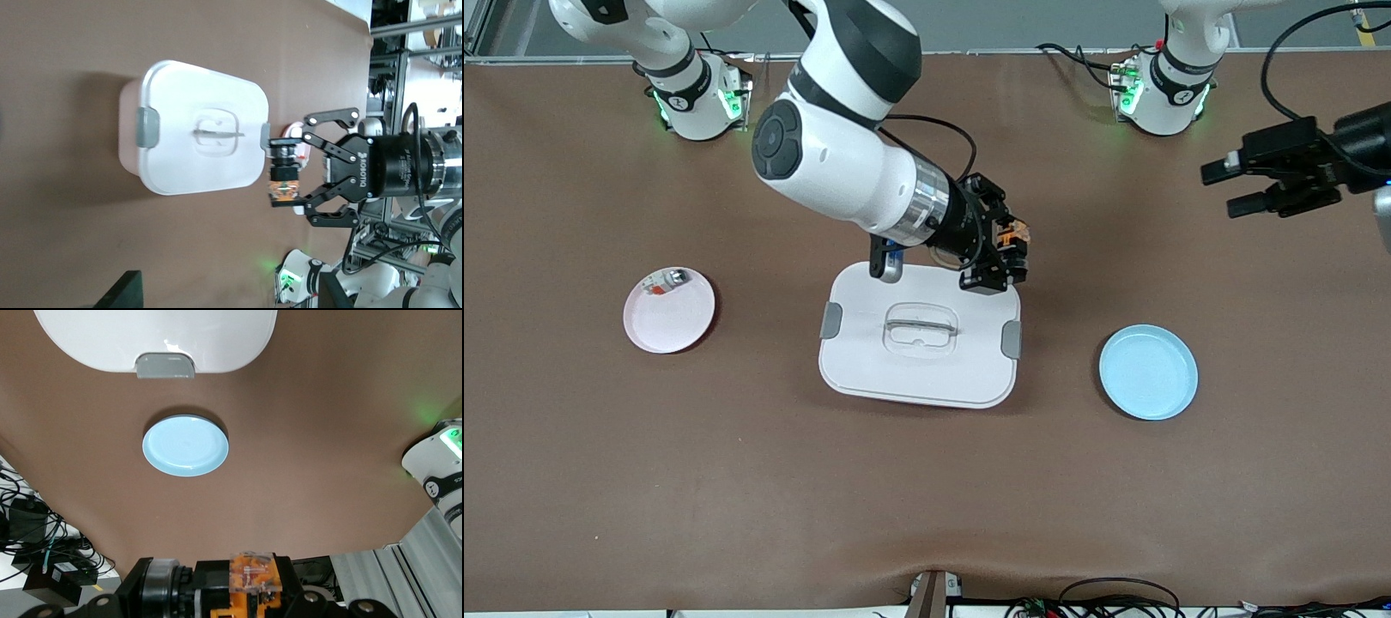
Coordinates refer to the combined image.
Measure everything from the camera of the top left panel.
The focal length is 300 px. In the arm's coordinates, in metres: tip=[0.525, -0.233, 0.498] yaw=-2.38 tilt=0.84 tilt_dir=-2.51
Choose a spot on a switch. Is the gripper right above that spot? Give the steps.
Switch: pixel (283, 190)
Where the gripper would land: (19, 179)
Offset right in the picture ≈ 0.145 m
Offset up in the picture ≈ 0.020 m, after correcting for the viewing angle (in raw pixels, the point is below the landing spot)
Picture right, in the arm's axes = (cos(yaw), sin(yaw)) = (cos(-2.38), sin(-2.38)) = (-0.724, -0.690)
Picture up, in the arm's axes = (-sin(yaw), cos(yaw)) = (0.690, -0.724)
Move = offset right × picture right + offset up × picture up = 0.145 × (-0.724, -0.690) + 0.020 × (0.690, -0.724) = (-0.091, -0.115) m
Goal = tip + move = (0.525, -0.233) + (-0.091, -0.115) = (0.434, -0.348) m
Distance to move = √((-0.091)² + (-0.115)²) = 0.147 m
Lined up (within 0.02 m)? 0.147 ≥ 0.02, so no
